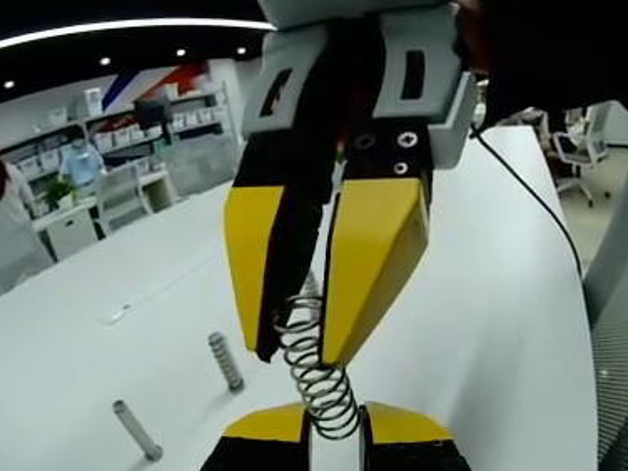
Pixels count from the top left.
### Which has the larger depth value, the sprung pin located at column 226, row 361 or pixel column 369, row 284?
The sprung pin located at column 226, row 361.

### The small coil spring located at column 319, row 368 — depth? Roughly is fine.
87 mm.

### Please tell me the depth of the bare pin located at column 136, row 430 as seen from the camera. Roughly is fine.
206 mm.

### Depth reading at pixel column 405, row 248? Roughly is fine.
86 mm.

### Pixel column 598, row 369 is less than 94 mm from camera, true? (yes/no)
No.

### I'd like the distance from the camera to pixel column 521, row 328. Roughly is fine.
273 mm.

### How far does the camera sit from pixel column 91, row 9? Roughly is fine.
2716 mm.

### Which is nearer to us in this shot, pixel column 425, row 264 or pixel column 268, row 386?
Pixel column 268, row 386.

